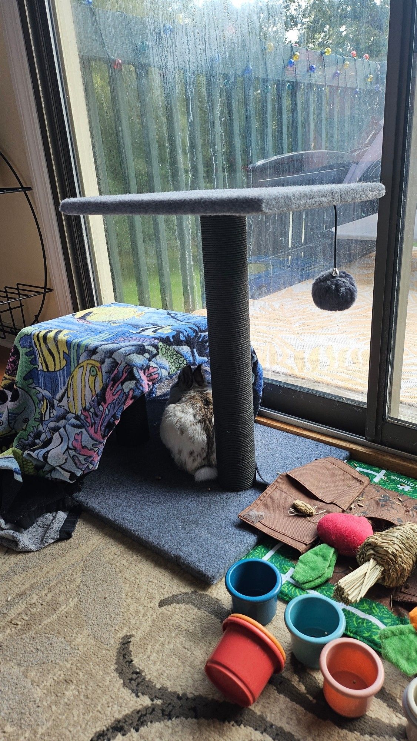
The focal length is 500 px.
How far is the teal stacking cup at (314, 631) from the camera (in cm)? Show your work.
Edges: (316, 594), (316, 669)
Real size ≈ 15.2 cm
Apparent size = 669 - 594 = 75 px
Depth = focal length · real size / apparent size = 500 · 15.2 / 75 = 101.3 cm
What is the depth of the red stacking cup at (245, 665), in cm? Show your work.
Edges: (266, 628), (216, 687)
Real size ≈ 14.0 cm
Apparent size = √((266 - 216)² + (687 - 628)²) = 77 px
Depth = focal length · real size / apparent size = 500 · 14.0 / 77 = 90.9 cm
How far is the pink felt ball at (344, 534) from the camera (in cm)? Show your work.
Edges: (317, 531), (372, 531)
Real size ≈ 13.7 cm
Apparent size = 372 - 317 = 55 px
Depth = focal length · real size / apparent size = 500 · 13.7 / 55 = 124.5 cm
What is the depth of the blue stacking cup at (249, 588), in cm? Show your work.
Edges: (262, 559), (262, 624)
Real size ≈ 14.3 cm
Apparent size = 624 - 559 = 65 px
Depth = focal length · real size / apparent size = 500 · 14.3 / 65 = 110.0 cm
